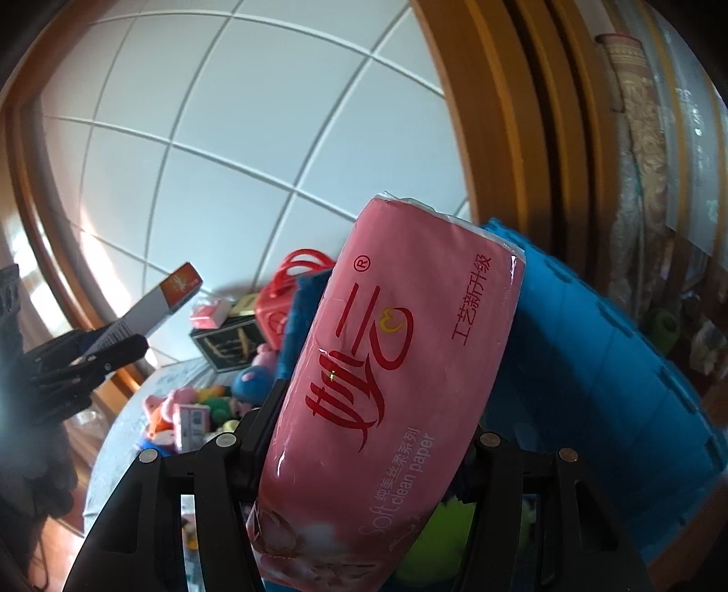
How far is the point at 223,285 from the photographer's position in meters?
0.847

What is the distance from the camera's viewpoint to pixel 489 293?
2.61 inches

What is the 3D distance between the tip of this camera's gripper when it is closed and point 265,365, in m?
0.623

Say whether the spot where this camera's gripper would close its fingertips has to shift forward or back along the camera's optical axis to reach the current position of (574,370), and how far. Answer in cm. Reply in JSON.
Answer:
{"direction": "forward", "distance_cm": 17.5}

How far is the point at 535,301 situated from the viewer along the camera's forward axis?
1.285 feet

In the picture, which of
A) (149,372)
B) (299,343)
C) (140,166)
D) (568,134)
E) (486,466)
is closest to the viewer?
(486,466)

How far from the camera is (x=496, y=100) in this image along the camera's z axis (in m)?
0.450

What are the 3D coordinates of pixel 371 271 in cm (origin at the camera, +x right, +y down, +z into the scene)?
(0.3, -1.1, 7.4)

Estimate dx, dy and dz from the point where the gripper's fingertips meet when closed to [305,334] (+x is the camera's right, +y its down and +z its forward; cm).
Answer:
(-7.8, -0.5, 27.6)

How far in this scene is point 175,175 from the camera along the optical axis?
0.629 metres

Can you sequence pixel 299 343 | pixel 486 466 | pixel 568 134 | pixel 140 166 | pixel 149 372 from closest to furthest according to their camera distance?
pixel 486 466 < pixel 299 343 < pixel 568 134 < pixel 140 166 < pixel 149 372

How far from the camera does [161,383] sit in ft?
3.086

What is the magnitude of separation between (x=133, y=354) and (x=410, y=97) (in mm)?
755

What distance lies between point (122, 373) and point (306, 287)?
116.4 cm

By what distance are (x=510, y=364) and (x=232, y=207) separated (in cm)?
81.3

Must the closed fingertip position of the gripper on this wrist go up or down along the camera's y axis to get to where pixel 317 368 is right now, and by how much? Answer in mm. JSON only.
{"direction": "up", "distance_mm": 22}

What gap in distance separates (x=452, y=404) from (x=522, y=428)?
1.674ft

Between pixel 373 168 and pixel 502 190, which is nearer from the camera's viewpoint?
pixel 502 190

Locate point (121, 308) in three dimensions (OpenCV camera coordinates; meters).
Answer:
(-1.010, -0.016, 0.883)

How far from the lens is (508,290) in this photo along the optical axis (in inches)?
2.63

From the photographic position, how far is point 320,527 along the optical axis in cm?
6.4

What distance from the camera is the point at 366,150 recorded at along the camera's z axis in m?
0.635

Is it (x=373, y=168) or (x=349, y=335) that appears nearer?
(x=349, y=335)

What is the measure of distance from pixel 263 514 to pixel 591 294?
14.65 inches

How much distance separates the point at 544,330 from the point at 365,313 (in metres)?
0.422

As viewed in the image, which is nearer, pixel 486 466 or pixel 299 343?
pixel 486 466

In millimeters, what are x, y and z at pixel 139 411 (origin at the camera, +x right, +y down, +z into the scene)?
(-882, 395, 822)
